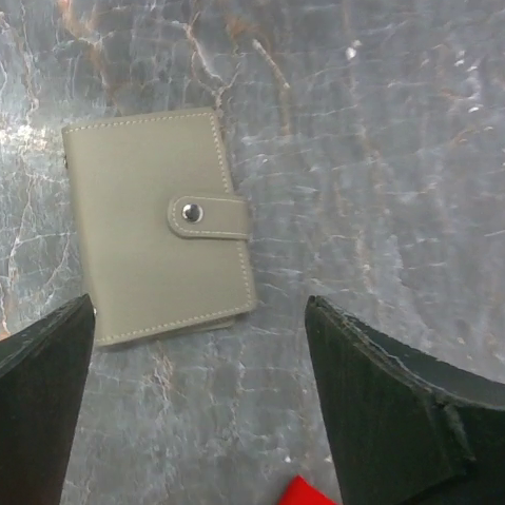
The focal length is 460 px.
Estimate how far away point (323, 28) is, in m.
0.268
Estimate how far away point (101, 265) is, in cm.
21.4
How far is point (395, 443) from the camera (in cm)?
7.5
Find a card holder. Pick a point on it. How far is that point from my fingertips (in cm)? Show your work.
Where the fingertips would meet: at (198, 304), depth ~ 15.0 cm
Card holder: at (160, 210), depth ~ 21.9 cm
Ahead = object depth - fingertip depth = 21.9 - 15.0 = 6.9 cm
Right of the fingertips ~ -1.9 cm
Down from the fingertips ~ -3.7 cm
Straight-line distance = sqrt(ahead**2 + right**2 + down**2) = sqrt(6.9**2 + (-1.9)**2 + (-3.7)**2) = 8.1 cm
